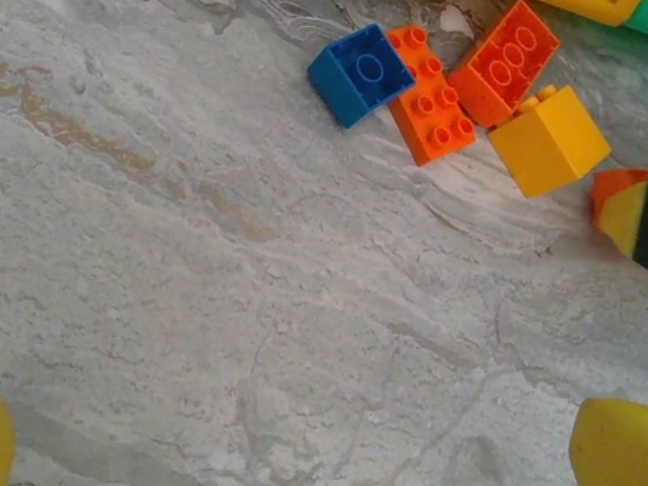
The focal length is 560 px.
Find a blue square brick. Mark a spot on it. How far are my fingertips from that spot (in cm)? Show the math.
Where the fingertips would meet: at (290, 430), depth ~ 9.3 cm
Blue square brick: at (359, 72), depth ~ 23.0 cm
Ahead = object depth - fingertip depth = 23.0 - 9.3 = 13.7 cm
Right of the fingertips ~ 3.0 cm
Down from the fingertips ~ -9.5 cm
Distance = sqrt(ahead**2 + right**2 + down**2) = sqrt(13.7**2 + 3.0**2 + (-9.5)**2) = 16.9 cm
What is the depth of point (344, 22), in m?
0.263
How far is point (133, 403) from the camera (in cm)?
18.2
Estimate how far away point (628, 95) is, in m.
0.339
